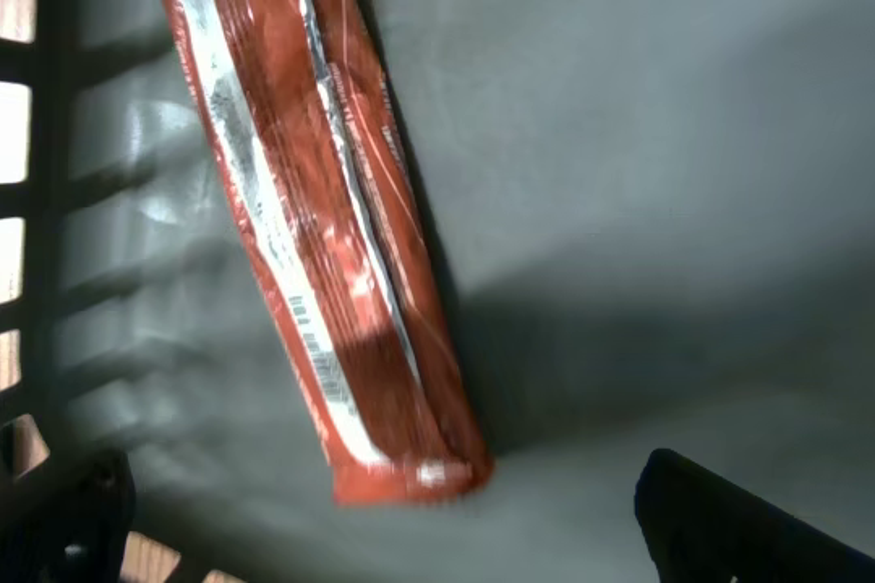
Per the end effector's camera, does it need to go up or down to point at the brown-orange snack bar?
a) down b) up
b)

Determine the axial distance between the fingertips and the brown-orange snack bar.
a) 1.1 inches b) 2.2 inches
b)

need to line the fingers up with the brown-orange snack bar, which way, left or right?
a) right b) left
b)

